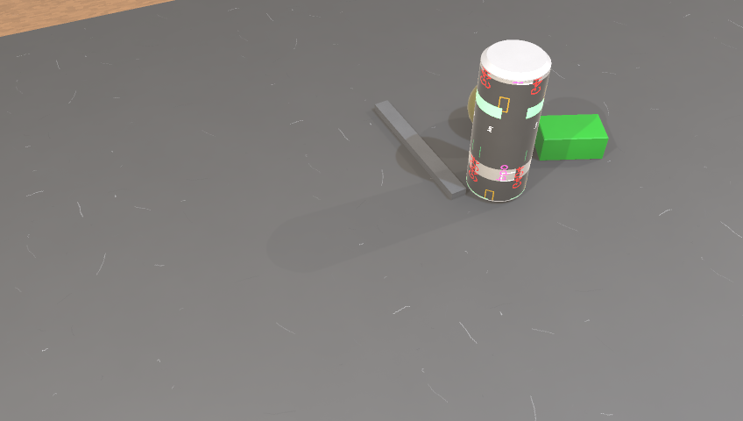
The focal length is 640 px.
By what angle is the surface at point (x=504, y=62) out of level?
0°

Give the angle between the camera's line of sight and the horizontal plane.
46°

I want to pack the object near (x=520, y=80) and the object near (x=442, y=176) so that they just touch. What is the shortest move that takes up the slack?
0.5 cm

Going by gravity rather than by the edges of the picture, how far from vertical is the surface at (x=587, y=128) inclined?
90°

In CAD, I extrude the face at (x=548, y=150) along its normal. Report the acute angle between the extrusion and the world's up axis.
90°

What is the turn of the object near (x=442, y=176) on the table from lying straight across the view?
63°

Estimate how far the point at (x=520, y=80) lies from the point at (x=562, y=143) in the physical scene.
13.9 cm

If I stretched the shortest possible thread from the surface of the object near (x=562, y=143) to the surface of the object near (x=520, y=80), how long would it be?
2.8 cm

